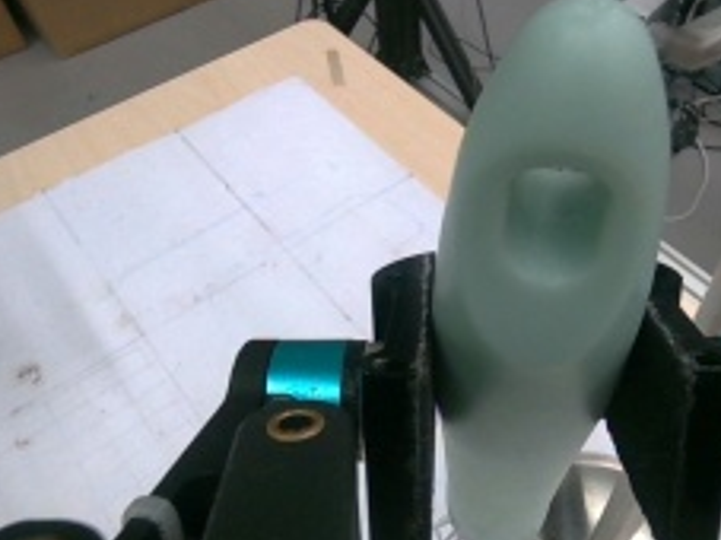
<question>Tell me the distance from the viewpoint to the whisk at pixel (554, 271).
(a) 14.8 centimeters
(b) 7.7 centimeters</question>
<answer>b</answer>
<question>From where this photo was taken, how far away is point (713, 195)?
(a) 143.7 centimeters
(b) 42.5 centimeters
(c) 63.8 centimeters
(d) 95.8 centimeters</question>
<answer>a</answer>
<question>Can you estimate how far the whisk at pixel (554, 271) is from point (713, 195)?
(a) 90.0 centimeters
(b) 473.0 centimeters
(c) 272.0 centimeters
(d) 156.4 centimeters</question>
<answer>d</answer>
